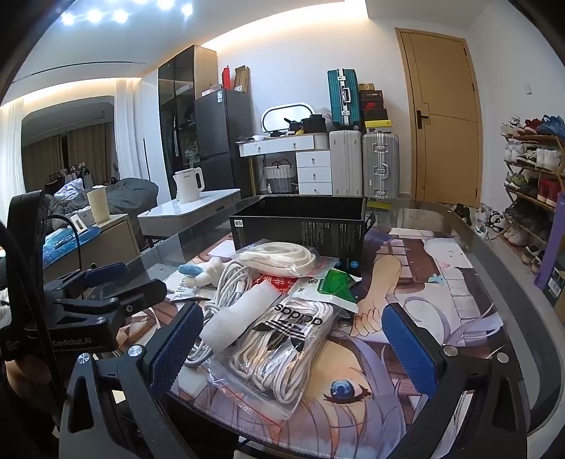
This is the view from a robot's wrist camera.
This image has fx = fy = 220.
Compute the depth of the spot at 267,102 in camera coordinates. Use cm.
About 223.3 centimetres
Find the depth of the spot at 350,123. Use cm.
About 172.8 centimetres
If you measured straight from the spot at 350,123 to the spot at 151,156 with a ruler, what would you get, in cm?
About 288.1 centimetres
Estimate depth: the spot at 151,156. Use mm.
About 2637 millimetres
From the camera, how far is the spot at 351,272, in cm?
About 26.3 centimetres
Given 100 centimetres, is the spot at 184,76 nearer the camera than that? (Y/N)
N
